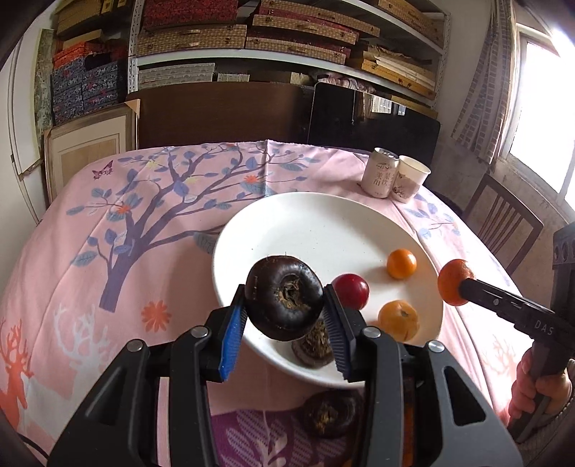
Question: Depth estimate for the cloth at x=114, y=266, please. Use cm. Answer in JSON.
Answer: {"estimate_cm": 20.2}

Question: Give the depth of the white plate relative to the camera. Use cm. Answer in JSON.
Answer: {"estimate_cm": 29.6}

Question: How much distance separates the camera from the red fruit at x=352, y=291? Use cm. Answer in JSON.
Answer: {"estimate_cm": 18.3}

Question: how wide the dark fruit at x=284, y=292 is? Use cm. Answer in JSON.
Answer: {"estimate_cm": 3.9}

